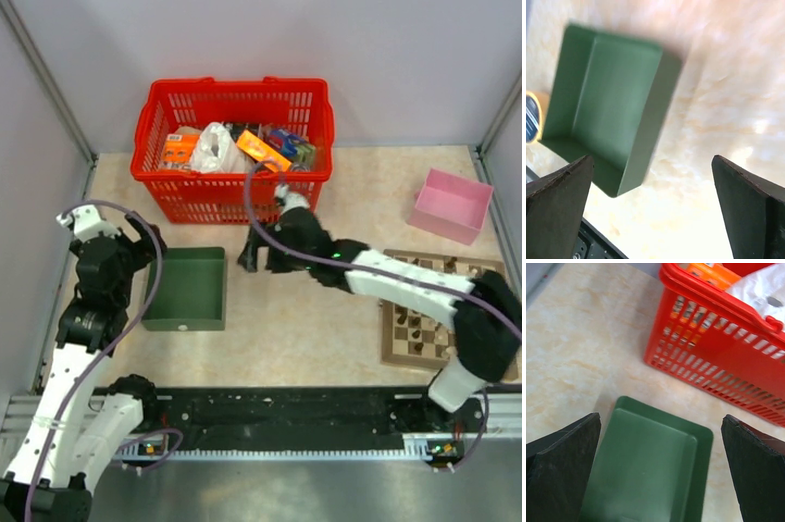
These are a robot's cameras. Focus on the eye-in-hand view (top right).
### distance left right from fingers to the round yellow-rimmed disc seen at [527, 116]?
left 24.8 centimeters

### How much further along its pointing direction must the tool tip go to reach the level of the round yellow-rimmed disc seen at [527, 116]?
20.4 centimeters

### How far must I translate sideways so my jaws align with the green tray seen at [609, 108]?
left 7.6 centimeters

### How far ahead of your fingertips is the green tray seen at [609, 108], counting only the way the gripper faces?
17.4 centimeters

